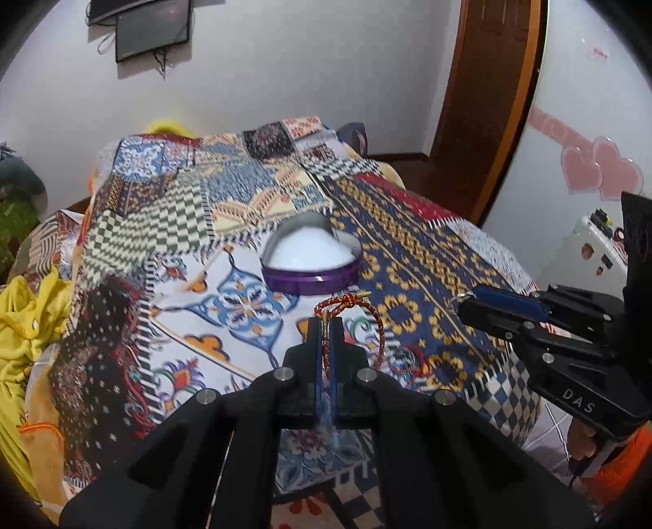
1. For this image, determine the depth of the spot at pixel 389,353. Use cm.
20
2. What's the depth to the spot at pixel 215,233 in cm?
29
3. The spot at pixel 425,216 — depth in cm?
34
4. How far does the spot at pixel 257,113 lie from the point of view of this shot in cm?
123
